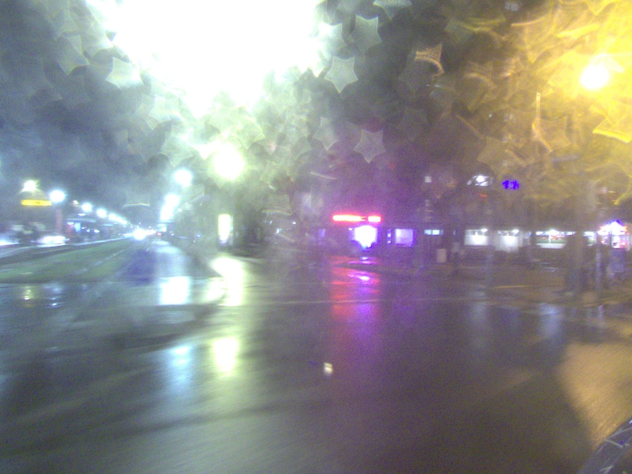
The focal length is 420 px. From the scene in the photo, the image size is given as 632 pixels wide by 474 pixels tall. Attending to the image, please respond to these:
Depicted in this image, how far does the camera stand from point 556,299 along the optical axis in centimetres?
1185

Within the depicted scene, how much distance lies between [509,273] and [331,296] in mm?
11063

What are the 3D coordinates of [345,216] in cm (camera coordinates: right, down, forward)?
(320, -219, 4693)

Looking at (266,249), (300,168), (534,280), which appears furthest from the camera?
(300,168)

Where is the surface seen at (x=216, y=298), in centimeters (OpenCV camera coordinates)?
(-232, 138, 966)

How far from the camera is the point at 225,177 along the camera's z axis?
59.3m

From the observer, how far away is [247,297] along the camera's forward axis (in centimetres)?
1012

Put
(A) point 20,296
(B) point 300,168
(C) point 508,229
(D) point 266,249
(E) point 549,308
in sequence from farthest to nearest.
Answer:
(B) point 300,168, (C) point 508,229, (D) point 266,249, (E) point 549,308, (A) point 20,296

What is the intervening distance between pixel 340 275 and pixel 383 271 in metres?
3.52

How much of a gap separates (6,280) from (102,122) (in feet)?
30.5

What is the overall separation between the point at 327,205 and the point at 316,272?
3379 cm

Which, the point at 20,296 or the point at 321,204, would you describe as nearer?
the point at 20,296

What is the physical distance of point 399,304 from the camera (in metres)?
9.75

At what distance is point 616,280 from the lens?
15.1m

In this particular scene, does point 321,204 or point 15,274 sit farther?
point 321,204

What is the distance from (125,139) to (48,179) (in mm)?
72580

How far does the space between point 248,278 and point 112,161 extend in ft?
29.8

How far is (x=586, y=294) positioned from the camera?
12749mm

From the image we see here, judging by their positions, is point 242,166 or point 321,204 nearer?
point 321,204

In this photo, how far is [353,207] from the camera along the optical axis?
4729 cm

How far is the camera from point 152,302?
851cm

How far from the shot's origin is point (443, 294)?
12124 millimetres

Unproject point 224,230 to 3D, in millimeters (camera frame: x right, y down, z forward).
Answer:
(-10277, -676, 46565)
